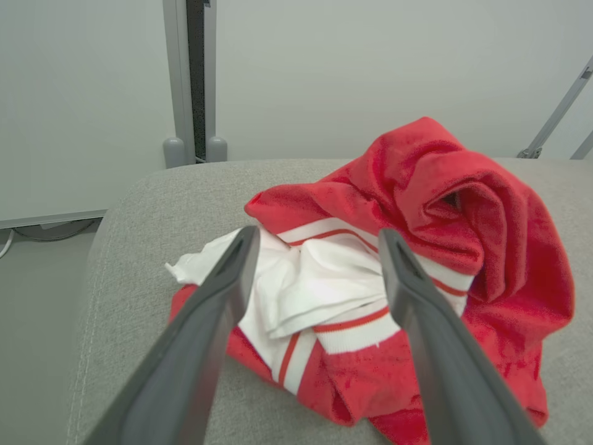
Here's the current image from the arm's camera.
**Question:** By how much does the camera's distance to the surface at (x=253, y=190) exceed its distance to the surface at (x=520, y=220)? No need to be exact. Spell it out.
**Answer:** Twenty-one centimetres.

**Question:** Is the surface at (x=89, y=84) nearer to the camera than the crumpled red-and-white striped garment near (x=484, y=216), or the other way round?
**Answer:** The crumpled red-and-white striped garment near (x=484, y=216).

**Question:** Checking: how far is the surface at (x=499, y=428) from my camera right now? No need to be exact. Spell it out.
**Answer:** Five centimetres.

